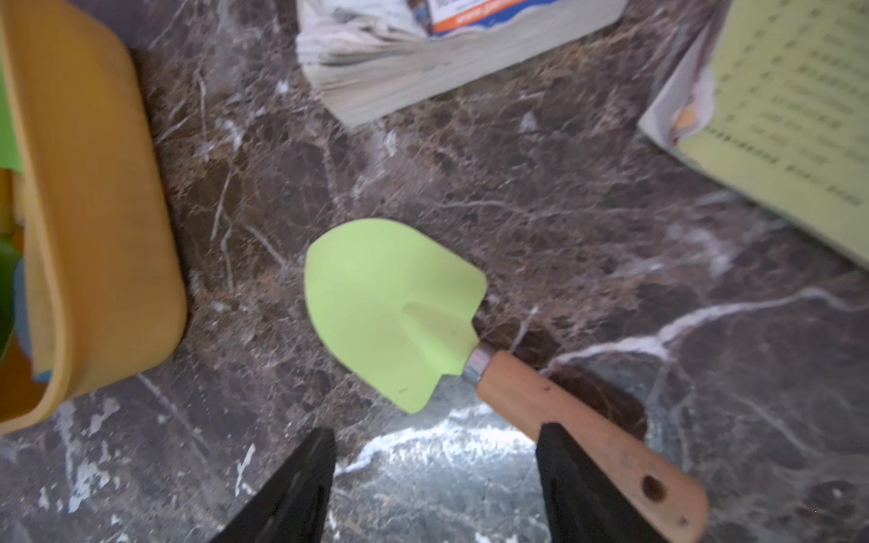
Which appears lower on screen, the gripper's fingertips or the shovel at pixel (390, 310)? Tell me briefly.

The gripper's fingertips are lower in the shot.

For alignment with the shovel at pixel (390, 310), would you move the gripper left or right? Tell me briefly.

Left, as far as I can tell.

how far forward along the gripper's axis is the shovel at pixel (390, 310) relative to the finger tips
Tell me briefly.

Still 6.8 centimeters.

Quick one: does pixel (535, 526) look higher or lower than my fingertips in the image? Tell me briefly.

In the image, pixel (535, 526) appears lower than the fingertips.

